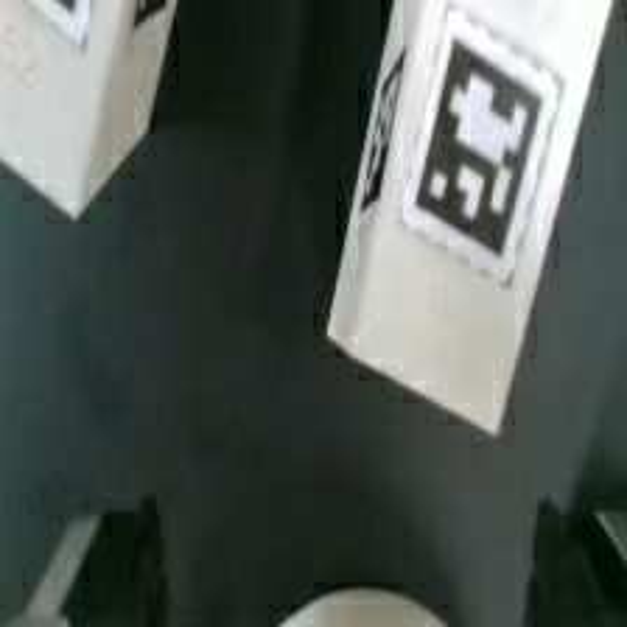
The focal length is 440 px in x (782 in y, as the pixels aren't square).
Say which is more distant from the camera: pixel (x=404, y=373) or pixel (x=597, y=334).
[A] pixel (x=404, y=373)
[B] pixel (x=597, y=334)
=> B
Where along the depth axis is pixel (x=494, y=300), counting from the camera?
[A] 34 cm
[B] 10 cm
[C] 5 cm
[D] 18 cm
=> B
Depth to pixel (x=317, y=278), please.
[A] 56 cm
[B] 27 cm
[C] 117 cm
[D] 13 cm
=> D
